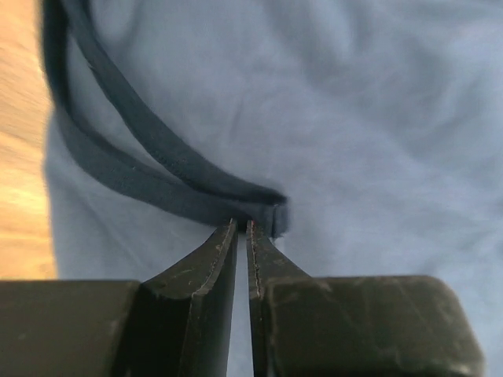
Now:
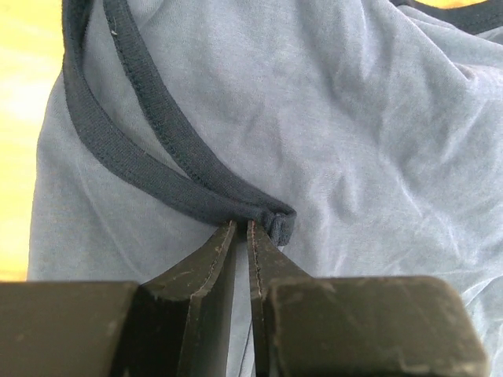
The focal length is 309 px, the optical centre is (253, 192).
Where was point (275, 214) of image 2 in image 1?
moved
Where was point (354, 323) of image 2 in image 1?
on the gripper
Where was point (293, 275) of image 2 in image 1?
on the gripper
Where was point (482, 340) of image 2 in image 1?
on the gripper
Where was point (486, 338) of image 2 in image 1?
on the gripper
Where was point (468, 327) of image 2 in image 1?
on the gripper
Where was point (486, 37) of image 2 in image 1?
out of view
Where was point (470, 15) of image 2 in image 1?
out of view
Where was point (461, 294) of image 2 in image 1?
on the gripper
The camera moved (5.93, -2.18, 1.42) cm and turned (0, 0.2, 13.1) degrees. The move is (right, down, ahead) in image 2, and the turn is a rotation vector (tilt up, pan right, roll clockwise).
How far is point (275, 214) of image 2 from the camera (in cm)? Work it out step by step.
Match in image 1: it moved, so can't triangulate
Depth ≈ 15.0 cm
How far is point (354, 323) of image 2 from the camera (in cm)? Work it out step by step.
Match in image 1: it moves with the camera, so can't triangulate
Depth ≈ 3.4 cm
